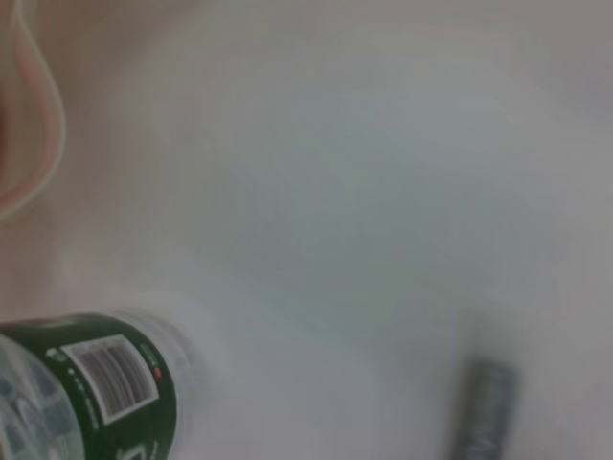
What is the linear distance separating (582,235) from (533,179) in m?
0.023

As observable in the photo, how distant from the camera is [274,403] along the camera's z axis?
0.192 m

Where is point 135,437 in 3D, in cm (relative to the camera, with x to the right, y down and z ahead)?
(-4.0, 5.0, 14.4)

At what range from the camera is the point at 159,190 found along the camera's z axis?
0.673 feet

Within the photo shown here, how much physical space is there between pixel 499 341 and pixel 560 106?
0.252ft

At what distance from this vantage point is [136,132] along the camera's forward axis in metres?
0.208

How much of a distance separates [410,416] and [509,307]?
46 millimetres

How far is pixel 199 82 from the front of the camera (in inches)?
8.12

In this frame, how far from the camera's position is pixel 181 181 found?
0.204 m

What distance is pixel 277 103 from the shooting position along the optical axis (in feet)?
0.660

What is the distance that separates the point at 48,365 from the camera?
0.125m

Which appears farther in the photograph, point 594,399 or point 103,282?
point 103,282

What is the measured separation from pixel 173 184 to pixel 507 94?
0.378ft

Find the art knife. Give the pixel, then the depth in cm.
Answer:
(484, 407), 18.1 cm

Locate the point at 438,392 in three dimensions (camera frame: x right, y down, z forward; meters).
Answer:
(0.043, 0.050, 0.183)

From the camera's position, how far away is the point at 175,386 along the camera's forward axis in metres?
0.172

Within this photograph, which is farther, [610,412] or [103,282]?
[103,282]

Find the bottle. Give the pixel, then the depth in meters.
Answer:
(91, 388), 0.132 meters
